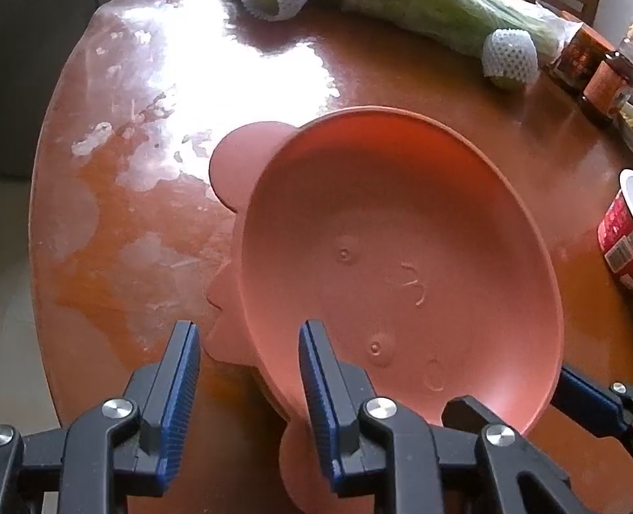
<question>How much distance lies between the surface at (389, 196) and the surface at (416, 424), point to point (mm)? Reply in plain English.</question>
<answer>Around 111 millimetres.</answer>
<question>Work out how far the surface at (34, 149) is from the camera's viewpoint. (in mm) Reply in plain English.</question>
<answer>888 millimetres or so.</answer>
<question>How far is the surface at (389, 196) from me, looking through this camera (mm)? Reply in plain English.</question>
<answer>Depth: 171 millimetres.</answer>
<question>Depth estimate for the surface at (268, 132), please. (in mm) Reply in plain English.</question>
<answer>Somewhere near 150 millimetres.</answer>
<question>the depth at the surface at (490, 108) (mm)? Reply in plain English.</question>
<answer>That's 346 millimetres.</answer>
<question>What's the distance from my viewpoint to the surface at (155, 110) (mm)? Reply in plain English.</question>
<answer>The camera is 234 millimetres from the surface at (155, 110).</answer>
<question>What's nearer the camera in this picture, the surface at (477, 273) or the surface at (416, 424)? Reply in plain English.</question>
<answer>The surface at (416, 424) is closer.</answer>
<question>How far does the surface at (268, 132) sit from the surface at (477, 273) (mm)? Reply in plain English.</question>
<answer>I get 107 millimetres.</answer>
